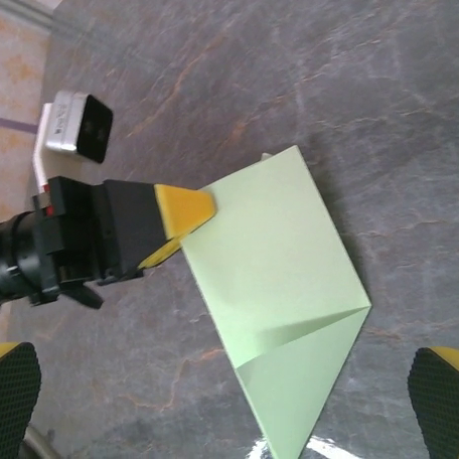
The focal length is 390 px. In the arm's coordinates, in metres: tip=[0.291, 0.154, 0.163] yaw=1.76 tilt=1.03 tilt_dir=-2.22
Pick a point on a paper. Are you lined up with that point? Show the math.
Paper: pixel (285, 295)
Spot straight below the gripper: (450, 333)
Offset right in the picture ≈ -0.084 m
Offset up in the picture ≈ 0.020 m
Picture right, in the arm's axes = (cos(yaw), sin(yaw)) = (cos(1.76), sin(1.76)) = (-0.188, 0.982)
Picture up, in the arm's axes = (-sin(yaw), cos(yaw)) = (-0.982, -0.188)
Move = offset right × picture right + offset up × picture up = -0.084 × (-0.188, 0.982) + 0.020 × (-0.982, -0.188) = (-0.004, -0.086) m
Target = tip + move = (0.291, 0.154) + (-0.004, -0.086) = (0.287, 0.068) m
Distance to move = √((-0.004)² + (-0.086)²) = 0.086 m
Lined up (within 0.02 m)? 0.086 ≥ 0.02, so no
